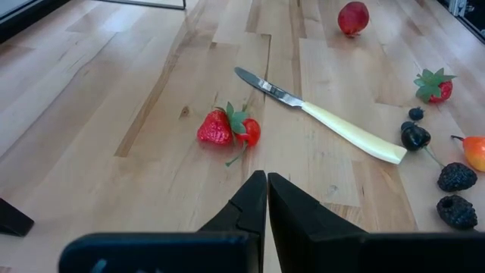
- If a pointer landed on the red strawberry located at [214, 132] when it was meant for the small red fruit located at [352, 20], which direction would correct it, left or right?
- right
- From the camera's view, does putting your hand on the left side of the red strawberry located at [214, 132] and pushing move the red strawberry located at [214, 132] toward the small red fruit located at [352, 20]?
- yes
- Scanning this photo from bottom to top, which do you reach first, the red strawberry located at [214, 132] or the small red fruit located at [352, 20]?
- the red strawberry
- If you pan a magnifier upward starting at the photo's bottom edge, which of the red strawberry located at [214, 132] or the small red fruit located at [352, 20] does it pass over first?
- the red strawberry
